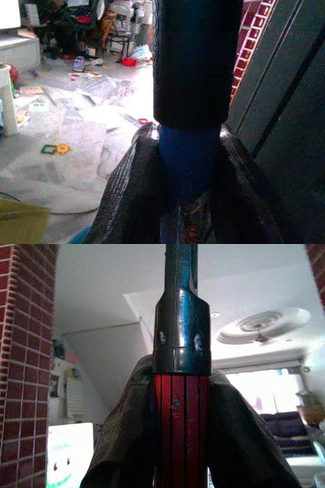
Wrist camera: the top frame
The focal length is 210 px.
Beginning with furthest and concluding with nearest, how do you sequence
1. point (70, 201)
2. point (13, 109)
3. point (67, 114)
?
point (67, 114) > point (13, 109) > point (70, 201)

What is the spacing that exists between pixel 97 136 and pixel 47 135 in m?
0.281

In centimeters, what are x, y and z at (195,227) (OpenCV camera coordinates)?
(1.2, 4.1, 7.8)

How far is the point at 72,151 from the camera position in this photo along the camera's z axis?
114.8 centimetres

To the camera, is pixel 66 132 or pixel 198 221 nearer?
pixel 198 221

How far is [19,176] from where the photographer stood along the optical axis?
94.5cm

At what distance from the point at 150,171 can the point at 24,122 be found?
1.471 metres

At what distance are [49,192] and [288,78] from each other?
0.988m

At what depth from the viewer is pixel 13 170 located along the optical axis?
963mm

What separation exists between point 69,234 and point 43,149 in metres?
0.517

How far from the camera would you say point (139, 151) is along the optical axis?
0.220 feet

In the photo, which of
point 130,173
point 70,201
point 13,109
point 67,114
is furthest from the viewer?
point 67,114

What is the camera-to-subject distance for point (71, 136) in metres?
1.252

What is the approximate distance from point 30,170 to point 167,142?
3.750 feet

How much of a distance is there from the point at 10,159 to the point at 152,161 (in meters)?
1.216

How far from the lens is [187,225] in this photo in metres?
0.078

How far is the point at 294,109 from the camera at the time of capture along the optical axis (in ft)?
1.167

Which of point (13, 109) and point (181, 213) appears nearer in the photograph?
point (181, 213)

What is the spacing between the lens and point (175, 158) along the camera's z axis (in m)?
0.064

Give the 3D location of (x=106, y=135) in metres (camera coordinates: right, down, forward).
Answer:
(-0.367, 0.107, 1.324)

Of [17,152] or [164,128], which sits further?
[17,152]

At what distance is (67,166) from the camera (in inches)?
41.11

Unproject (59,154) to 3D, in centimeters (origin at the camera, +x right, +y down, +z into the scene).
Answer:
(-55.6, 18.8, 110.6)
